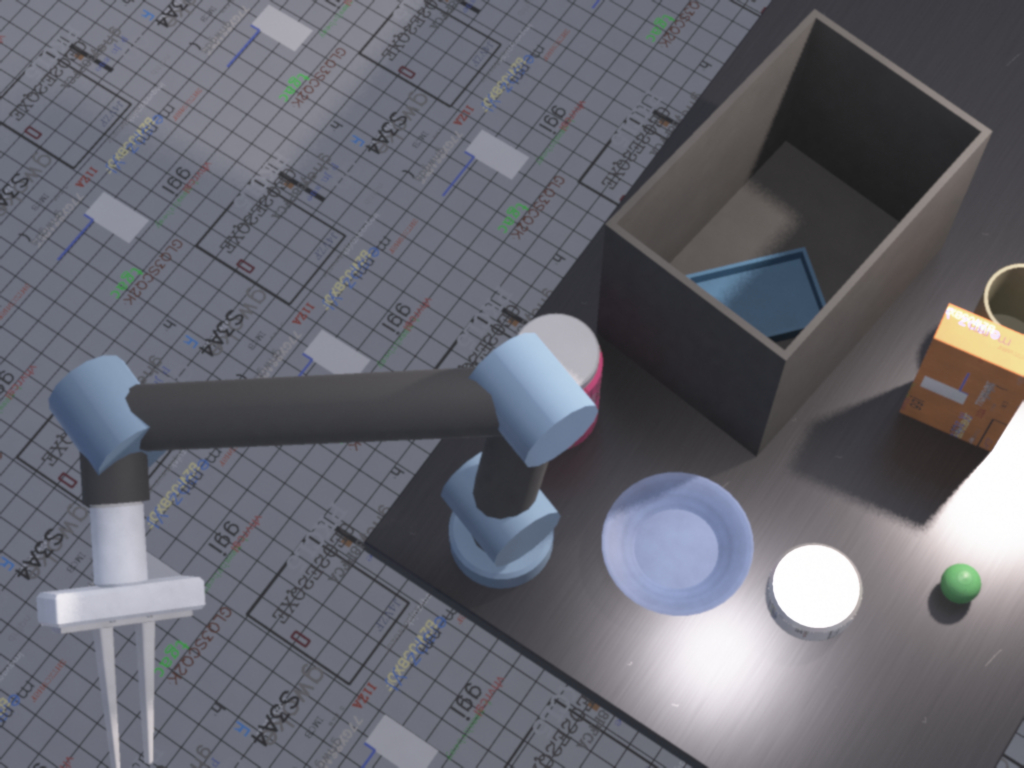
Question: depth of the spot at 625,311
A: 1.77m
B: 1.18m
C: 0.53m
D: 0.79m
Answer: A

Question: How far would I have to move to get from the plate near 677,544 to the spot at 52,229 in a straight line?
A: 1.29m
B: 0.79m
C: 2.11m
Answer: A

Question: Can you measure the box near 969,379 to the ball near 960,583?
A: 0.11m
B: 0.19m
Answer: B

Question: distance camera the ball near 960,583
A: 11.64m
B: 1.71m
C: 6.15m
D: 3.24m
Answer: B

